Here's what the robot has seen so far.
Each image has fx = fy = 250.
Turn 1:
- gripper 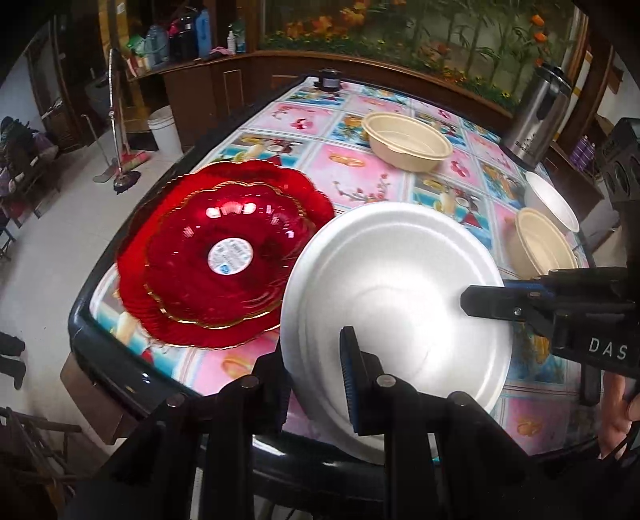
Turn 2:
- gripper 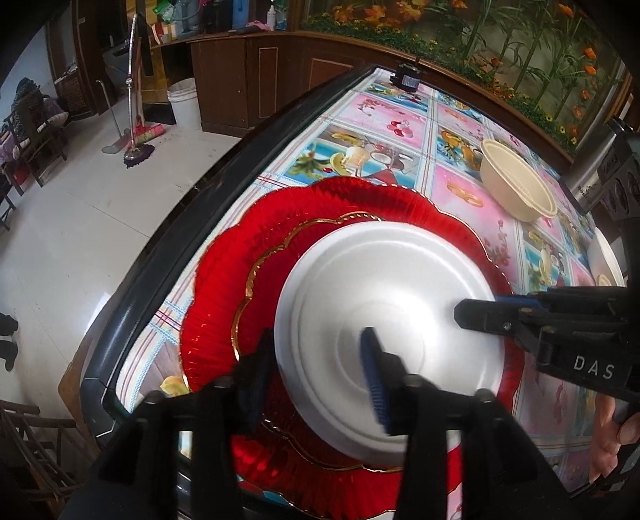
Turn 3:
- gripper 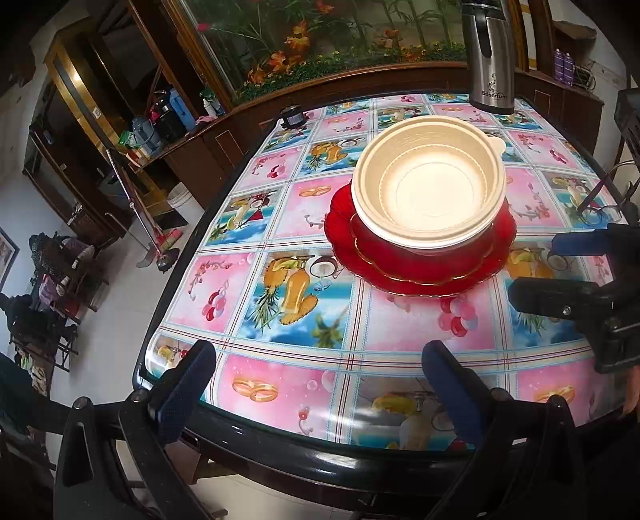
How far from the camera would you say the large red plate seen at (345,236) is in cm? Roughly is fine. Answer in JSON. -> {"answer_cm": 26}
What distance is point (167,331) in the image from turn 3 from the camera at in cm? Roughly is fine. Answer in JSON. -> {"answer_cm": 31}
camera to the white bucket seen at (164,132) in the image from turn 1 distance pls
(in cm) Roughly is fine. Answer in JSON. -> {"answer_cm": 138}
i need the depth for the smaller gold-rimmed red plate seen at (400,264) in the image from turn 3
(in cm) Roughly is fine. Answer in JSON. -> {"answer_cm": 23}
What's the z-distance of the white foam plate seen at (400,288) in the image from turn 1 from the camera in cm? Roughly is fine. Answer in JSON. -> {"answer_cm": 15}
